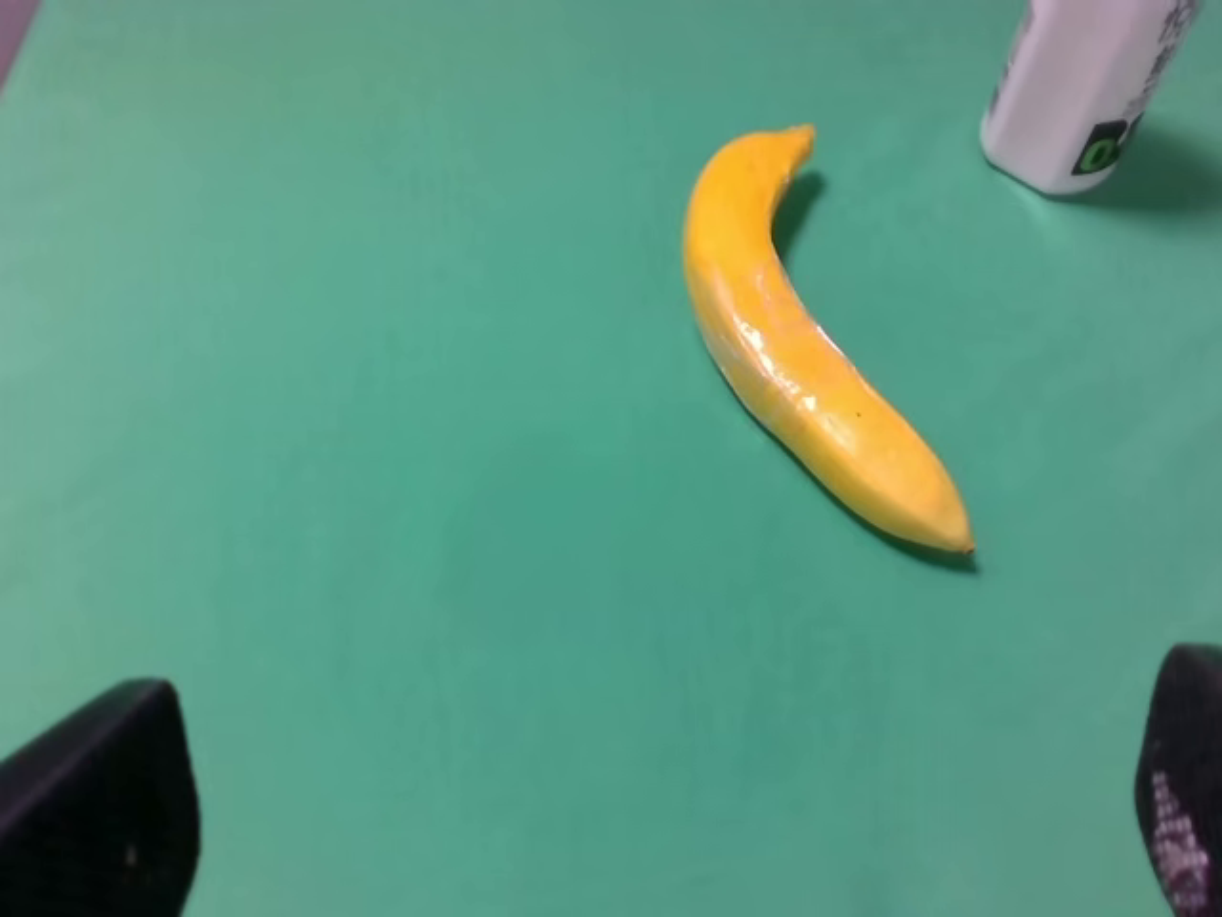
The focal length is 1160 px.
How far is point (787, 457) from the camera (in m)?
0.429
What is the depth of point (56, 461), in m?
0.422
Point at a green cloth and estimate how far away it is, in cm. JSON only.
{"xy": [384, 459], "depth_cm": 42.5}
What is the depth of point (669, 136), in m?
0.518
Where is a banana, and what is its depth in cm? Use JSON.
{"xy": [791, 377], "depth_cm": 40.5}
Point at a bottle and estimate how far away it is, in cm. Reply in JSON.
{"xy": [1089, 62], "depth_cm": 45.1}
